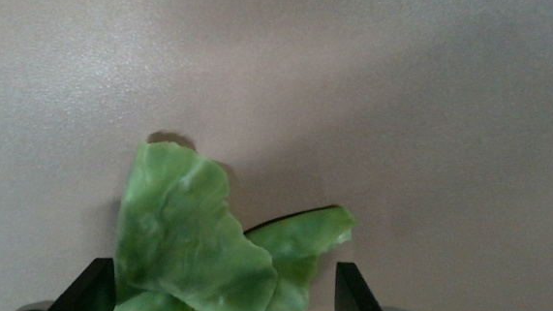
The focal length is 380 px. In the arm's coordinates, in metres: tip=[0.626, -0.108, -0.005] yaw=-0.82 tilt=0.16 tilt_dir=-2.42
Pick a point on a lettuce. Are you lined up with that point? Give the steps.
Lettuce: pixel (197, 264)
Spot straight below the gripper: (225, 279)
Error right in the picture ≈ -0.008 m
Error up in the picture ≈ 0.022 m
Picture right, in the arm's axes = (cos(yaw), sin(yaw)) = (cos(-0.82), sin(-0.82)) = (0.682, -0.731)
Picture up, in the arm's axes = (-sin(yaw), cos(yaw)) = (0.731, 0.682)
Move = error right × picture right + error up × picture up = -0.008 × (0.682, -0.731) + 0.022 × (0.731, 0.682) = (0.011, 0.021) m
Target = tip + move = (0.626, -0.108) + (0.011, 0.021) = (0.637, -0.087) m
Length of the move = √(0.011² + 0.021²) = 0.024 m
Lined up (within 0.02 m)? 0.024 ≥ 0.02, so no
